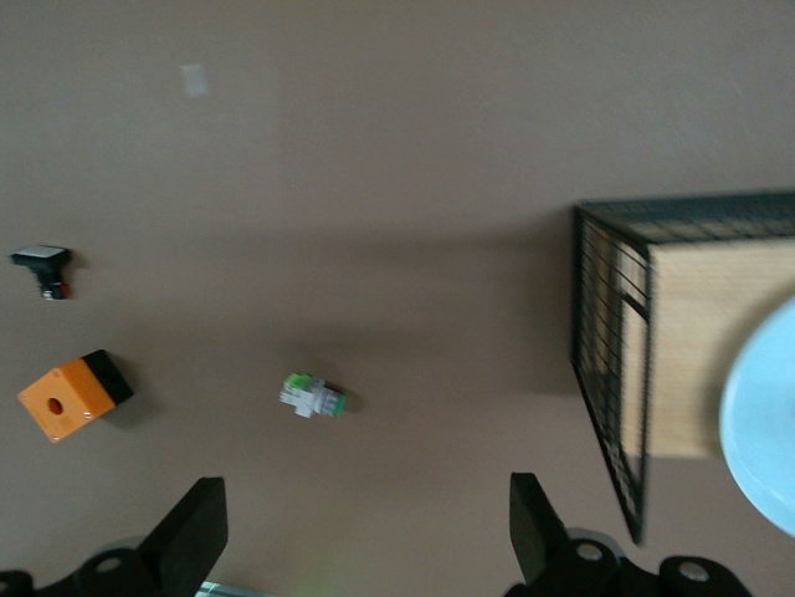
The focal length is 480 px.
- the plate @ (x=758, y=407) from gripper fingertips: 26 cm
